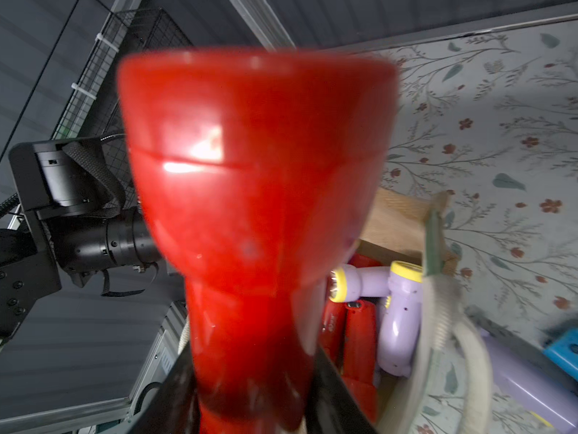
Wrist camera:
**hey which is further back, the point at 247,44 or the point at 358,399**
the point at 247,44

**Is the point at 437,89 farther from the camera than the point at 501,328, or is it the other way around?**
the point at 437,89

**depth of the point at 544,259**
31.2 cm

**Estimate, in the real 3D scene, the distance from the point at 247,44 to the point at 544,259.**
66.3 cm

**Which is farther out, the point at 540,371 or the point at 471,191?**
the point at 471,191

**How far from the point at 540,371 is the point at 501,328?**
4.8 cm

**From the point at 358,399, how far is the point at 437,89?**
44.1 cm

